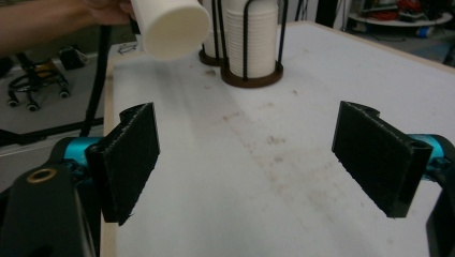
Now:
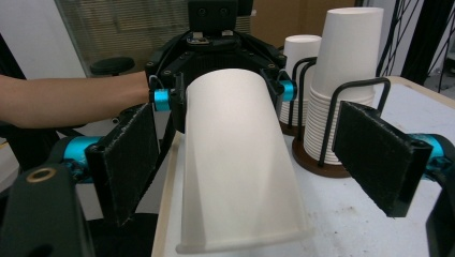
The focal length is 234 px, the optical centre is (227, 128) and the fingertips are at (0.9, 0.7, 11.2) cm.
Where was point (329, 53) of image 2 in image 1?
out of view
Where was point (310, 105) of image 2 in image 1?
[228, 25]
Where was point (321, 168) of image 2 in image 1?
[245, 82]
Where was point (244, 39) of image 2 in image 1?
out of view
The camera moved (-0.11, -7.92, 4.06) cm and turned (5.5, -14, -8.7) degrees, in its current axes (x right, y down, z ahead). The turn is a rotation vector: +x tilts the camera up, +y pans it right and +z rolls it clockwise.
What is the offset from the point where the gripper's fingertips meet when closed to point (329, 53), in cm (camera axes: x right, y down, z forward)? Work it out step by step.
Same point in image 1: out of view, so can't triangulate
Estimated depth: about 25.3 cm
Right of the camera: about 11.2 cm
Down from the camera: about -8.2 cm
From the fingertips = (right, down, depth) - fingertips = (11.2, -8.2, 25.3) - (0.9, 0.7, 11.2) = (10.3, -8.9, 14.1) cm
Is that point where the fingertips would close? no
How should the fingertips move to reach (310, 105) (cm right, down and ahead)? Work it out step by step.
Same point in image 1: (228, 25)
Lens distortion: small
With the camera's turn undone = (228, 25) rotated by (-5.5, 14, 8.7) degrees = (299, 53)
Disparity in y = 53 - 105 = -52 px
Pixels from centre = 53 - 128 = -75 px
Depth = (focal length * move down - pixels from centre * move ahead) / disparity = (234 * (-7.92) - (-75) * 4.06) / (-52) = (-1853.28 - (-304.5)) / (-52) = -1548.78 / (-52) = 29.8 cm
Right of the camera = (x - centre x) * depth / focal length = (310 - 227) * 29.8 / 234 = 10.6 cm
Down from the camera = (y - centre y) * depth / focal length = (105 - 128) * 29.8 / 234 = -2.9 cm
From the fingertips = (right, down, depth) - fingertips = (10.6, -2.9, 29.8) - (0.9, 0.7, 11.2) = (9.7, -3.6, 18.6) cm
Is that point where the fingertips would close? no
